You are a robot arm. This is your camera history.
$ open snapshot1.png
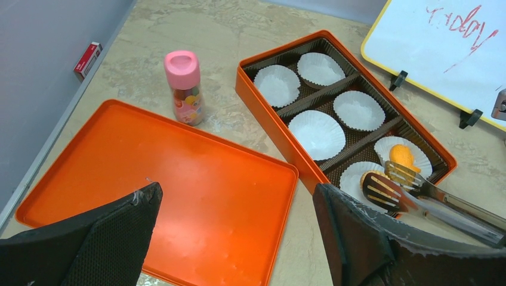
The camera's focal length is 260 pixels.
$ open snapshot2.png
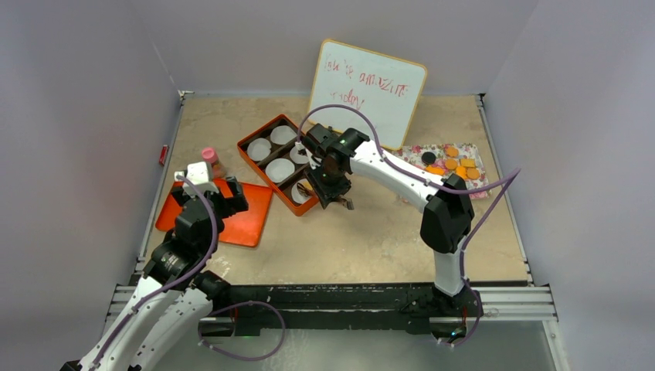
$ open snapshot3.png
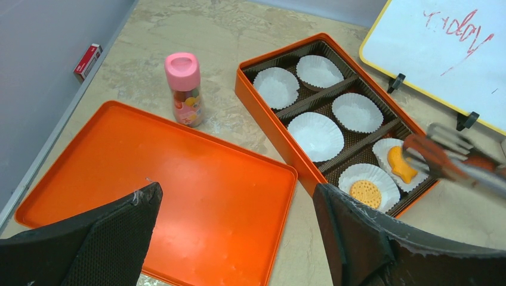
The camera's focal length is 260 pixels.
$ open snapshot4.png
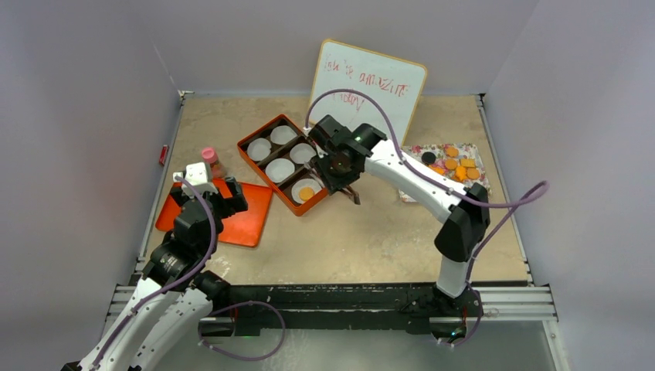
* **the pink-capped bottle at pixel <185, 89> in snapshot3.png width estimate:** 4cm
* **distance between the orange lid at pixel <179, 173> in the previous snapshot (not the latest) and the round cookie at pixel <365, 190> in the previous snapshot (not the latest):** 28cm
